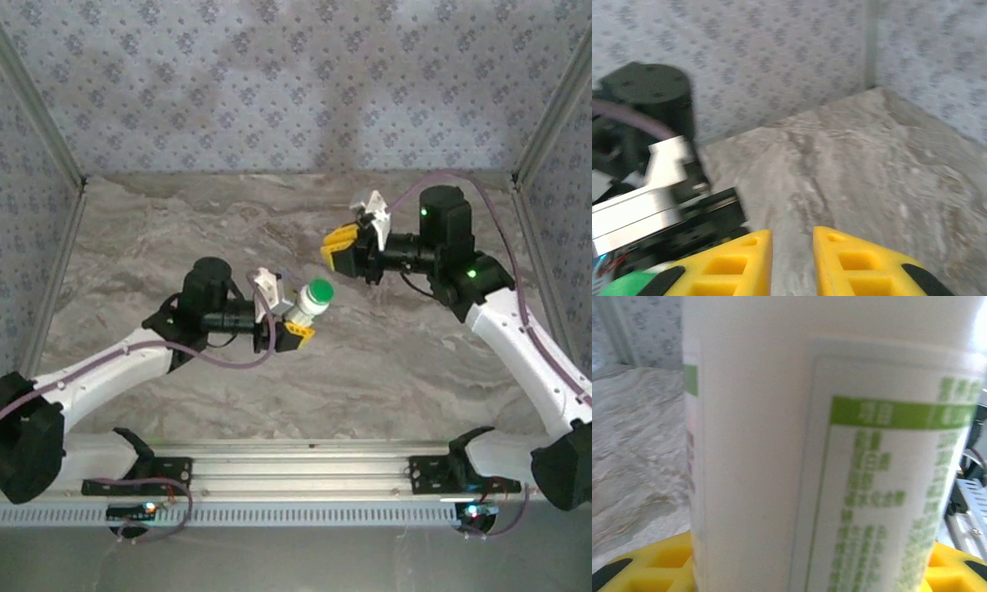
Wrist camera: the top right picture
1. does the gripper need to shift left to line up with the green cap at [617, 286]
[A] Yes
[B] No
A
